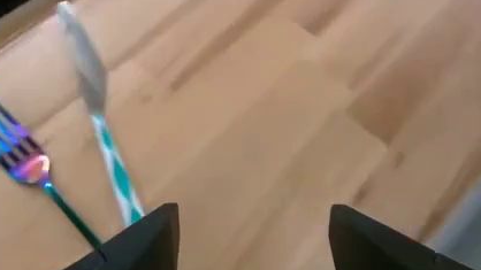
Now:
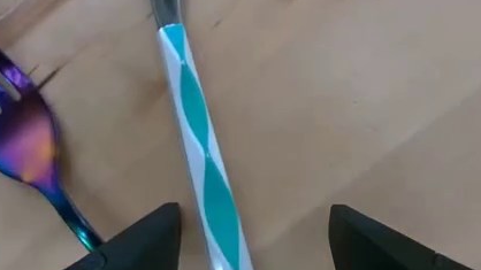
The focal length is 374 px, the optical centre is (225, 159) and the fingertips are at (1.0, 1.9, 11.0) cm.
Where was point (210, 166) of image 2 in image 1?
[117, 166]
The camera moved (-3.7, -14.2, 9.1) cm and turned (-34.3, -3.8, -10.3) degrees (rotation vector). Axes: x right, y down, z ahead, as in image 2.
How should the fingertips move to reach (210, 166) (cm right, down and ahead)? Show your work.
In image 1: (117, 166)
Lens distortion: small
Without the rotation = (117, 166) rotated by (34.3, 3.8, 10.3) degrees = (148, -106)
Shift in y = -106 - 166 = -272 px
Pixels from centre = -106 - 159 = -265 px
Depth = (focal length · move down - pixels from centre · move ahead) / shift = (374 · (-14.2) - (-265) · 9.1) / (-272) = (-5310.8 - (-2411.5)) / (-272) = -2899.3 / (-272) = 10.7 cm
Right of the camera = (x - centre x) · depth / focal length = (210 - 225) · 10.7 / 374 = -0.4 cm
Down from the camera = (y - centre y) · depth / focal length = (166 - 159) · 10.7 / 374 = 0.2 cm
Offset = (right, down, depth) - fingertips = (-0.4, 0.2, 10.7) - (1.0, 1.9, 11.0) = (-1.4, -1.7, -0.3) cm
Between the fingers? maybe
